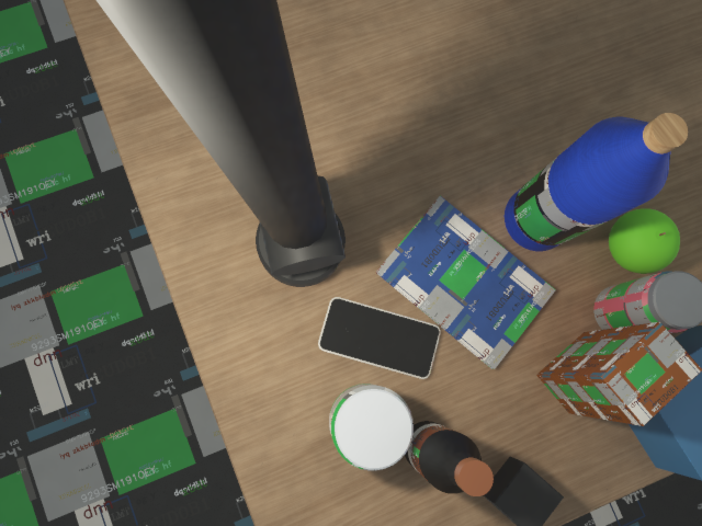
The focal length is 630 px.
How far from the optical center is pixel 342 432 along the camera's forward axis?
26.07 inches

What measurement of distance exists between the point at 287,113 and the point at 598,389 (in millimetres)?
469

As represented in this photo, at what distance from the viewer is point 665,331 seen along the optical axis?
628 mm

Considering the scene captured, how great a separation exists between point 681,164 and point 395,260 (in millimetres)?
414

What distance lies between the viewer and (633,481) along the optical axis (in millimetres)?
779

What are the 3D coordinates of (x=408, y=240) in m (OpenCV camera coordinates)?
(0.073, -0.028, 0.801)

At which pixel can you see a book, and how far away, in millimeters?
[466,282], 797 millimeters

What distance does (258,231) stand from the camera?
0.77 meters

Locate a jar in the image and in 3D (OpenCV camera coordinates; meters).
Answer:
(652, 302), at (0.320, 0.043, 0.674)

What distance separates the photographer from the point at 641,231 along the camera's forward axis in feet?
2.49

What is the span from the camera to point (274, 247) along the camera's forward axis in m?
0.67

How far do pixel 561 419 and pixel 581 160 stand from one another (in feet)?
1.15

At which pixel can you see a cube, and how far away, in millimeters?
[522,494], 712 millimeters

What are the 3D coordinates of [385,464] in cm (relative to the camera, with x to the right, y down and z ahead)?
(3.6, 21.0, 66.0)

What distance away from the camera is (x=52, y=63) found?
162.7 cm

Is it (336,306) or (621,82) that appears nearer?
(336,306)

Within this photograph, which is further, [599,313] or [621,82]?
[621,82]

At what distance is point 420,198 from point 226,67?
0.59 m

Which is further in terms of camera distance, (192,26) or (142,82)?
(142,82)

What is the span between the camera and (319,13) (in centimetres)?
85.6
